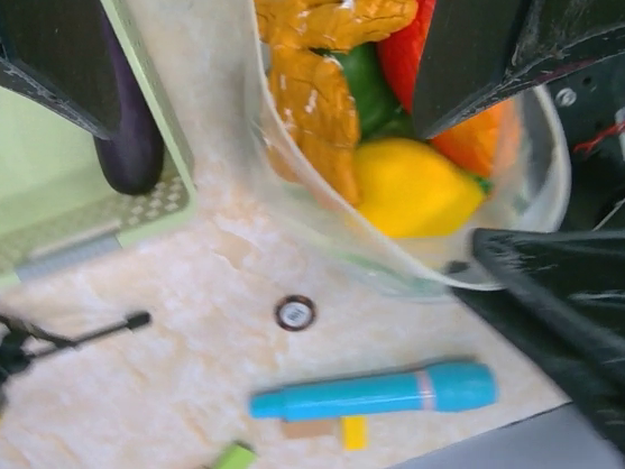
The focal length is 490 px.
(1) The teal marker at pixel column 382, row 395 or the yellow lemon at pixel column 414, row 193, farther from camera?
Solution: teal marker
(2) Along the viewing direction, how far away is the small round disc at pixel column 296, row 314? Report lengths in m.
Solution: 0.456
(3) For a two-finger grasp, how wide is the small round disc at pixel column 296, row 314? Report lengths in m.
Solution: 0.039
